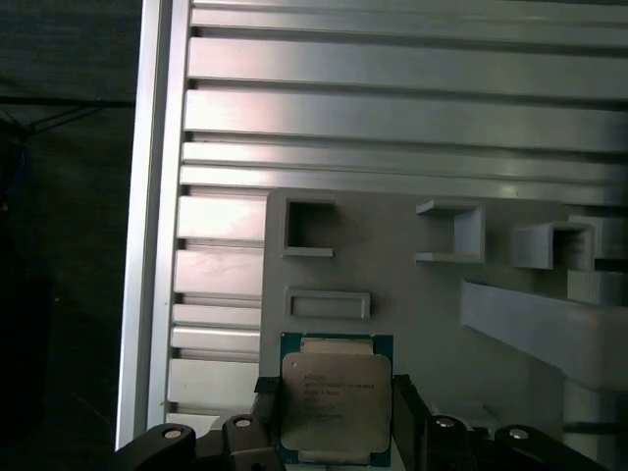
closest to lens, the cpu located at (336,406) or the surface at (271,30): The cpu located at (336,406)
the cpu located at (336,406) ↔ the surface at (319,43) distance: 25.4 cm
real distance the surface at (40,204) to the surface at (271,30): 116.6 cm
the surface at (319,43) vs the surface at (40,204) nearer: The surface at (319,43)
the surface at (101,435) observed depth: 112.5 cm
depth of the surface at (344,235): 27.9 cm
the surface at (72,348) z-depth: 113.4 cm
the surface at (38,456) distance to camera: 112.5 cm
